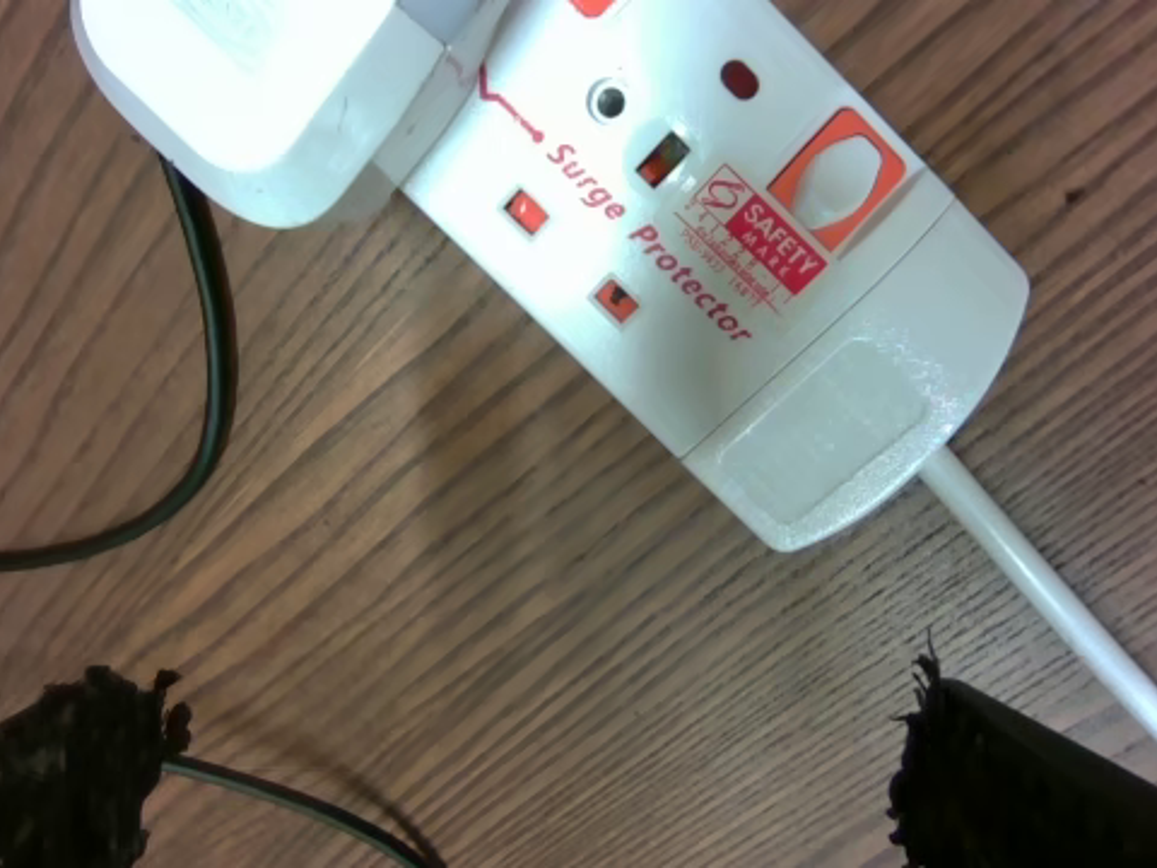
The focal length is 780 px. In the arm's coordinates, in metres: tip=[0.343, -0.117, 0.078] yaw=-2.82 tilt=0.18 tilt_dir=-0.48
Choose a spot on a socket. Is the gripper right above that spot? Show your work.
Socket: at (738, 244)
Going straight down, the gripper lands at: (588, 474)
Offset right in the image ≈ 0.026 m
Offset up in the image ≈ 0.052 m
Image right, in the arm's axes = (cos(yaw), sin(yaw)) = (cos(-2.82), sin(-2.82)) = (-0.949, -0.316)
Image up, in the arm's axes = (-sin(yaw), cos(yaw)) = (0.316, -0.949)
Move = offset right × image right + offset up × image up = 0.026 × (-0.949, -0.316) + 0.052 × (0.316, -0.949) = (-0.008, -0.058) m
New position = tip + move = (0.343, -0.117) + (-0.008, -0.058) = (0.335, -0.175) m
Distance to move = √((-0.008)² + (-0.058)²) = 0.059 m
Lined up (within 0.02 m)? 0.059 ≥ 0.02, so no
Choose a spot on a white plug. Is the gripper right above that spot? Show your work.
White plug: at (266, 100)
Going straight down, the gripper lands at: (588, 474)
Offset right in the image ≈ -0.041 m
Offset up in the image ≈ 0.074 m
Image right, in the arm's axes = (cos(yaw), sin(yaw)) = (cos(-2.82), sin(-2.82)) = (-0.949, -0.316)
Image up, in the arm's axes = (-sin(yaw), cos(yaw)) = (0.316, -0.949)
Move = offset right × image right + offset up × image up = -0.041 × (-0.949, -0.316) + 0.074 × (0.316, -0.949) = (0.062, -0.057) m
New position = tip + move = (0.343, -0.117) + (0.062, -0.057) = (0.405, -0.174) m
Distance to move = √(0.062² + (-0.057)²) = 0.084 m
Lined up (within 0.02 m)? 0.084 ≥ 0.02, so no
